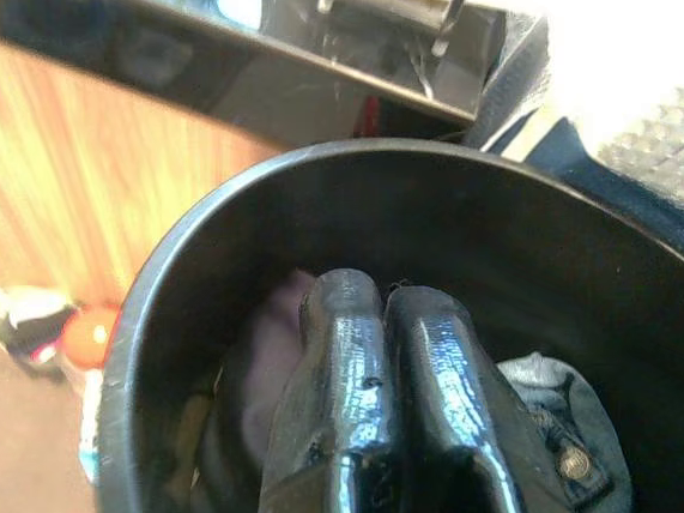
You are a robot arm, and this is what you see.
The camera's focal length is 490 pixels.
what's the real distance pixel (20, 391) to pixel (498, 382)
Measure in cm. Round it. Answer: About 105 cm apart.
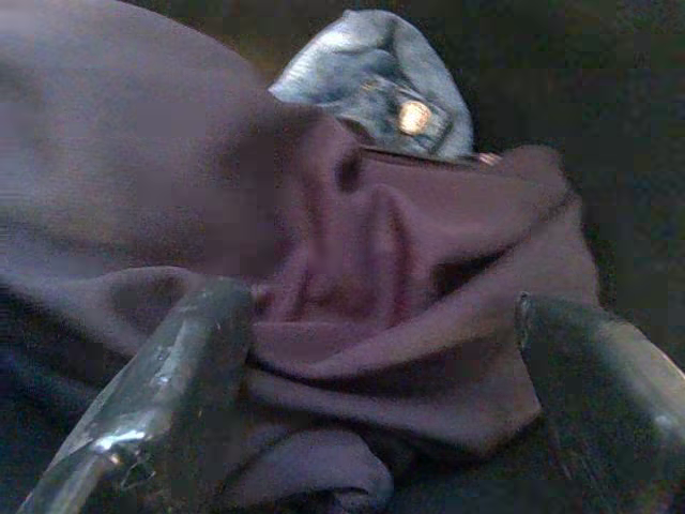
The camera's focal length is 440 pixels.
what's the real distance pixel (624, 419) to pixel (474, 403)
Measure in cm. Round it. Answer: About 6 cm apart.
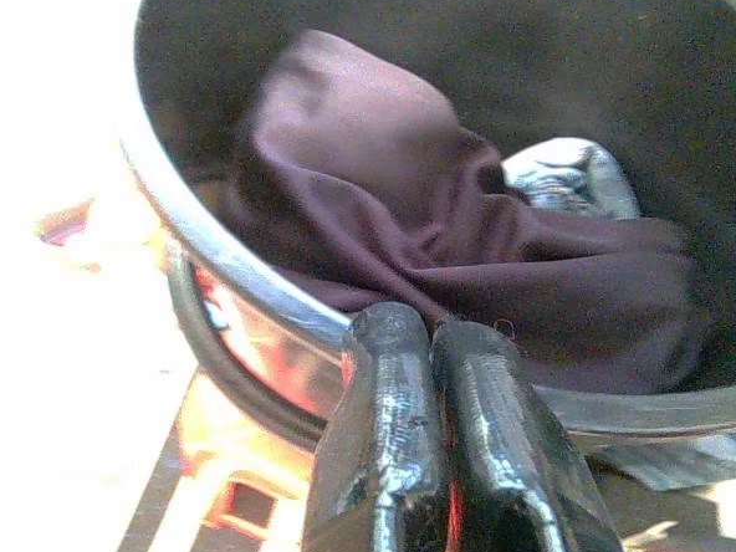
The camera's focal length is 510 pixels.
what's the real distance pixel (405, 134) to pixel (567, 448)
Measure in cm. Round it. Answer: About 20 cm apart.
